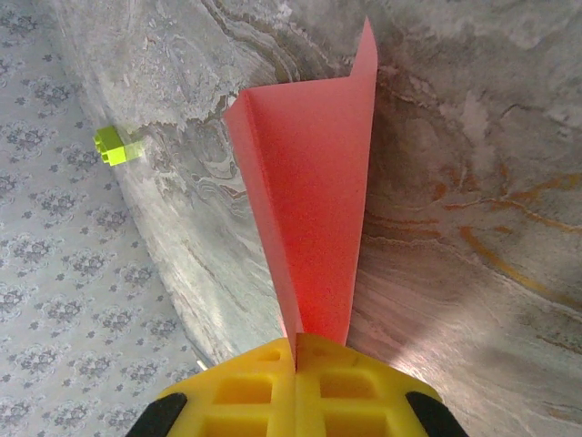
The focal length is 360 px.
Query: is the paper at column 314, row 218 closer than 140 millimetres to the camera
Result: Yes.
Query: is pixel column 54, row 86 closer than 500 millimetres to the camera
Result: No.
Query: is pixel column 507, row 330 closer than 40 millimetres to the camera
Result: No.
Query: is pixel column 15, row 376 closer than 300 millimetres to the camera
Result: No.
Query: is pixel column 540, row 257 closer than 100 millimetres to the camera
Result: Yes.
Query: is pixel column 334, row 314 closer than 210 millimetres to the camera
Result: Yes.
